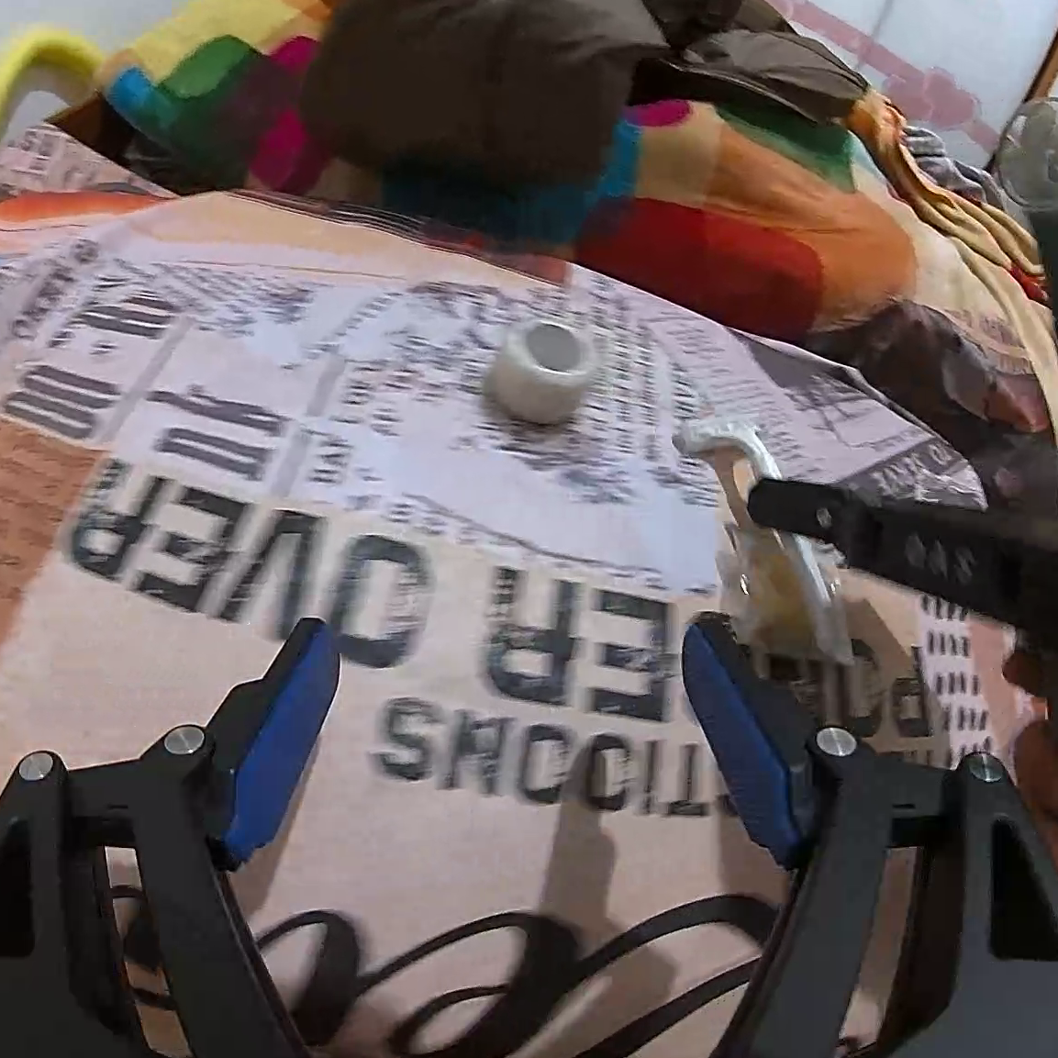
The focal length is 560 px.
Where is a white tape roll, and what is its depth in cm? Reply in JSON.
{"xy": [542, 372], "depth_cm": 19.4}
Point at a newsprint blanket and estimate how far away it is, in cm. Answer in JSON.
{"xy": [98, 430], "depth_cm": 16.6}
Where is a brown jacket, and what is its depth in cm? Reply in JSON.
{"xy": [491, 40], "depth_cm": 20.9}
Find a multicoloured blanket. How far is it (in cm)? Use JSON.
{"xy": [766, 223], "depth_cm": 33.2}
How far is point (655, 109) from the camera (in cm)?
31.9
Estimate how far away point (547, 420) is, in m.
0.208
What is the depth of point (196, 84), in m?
0.365
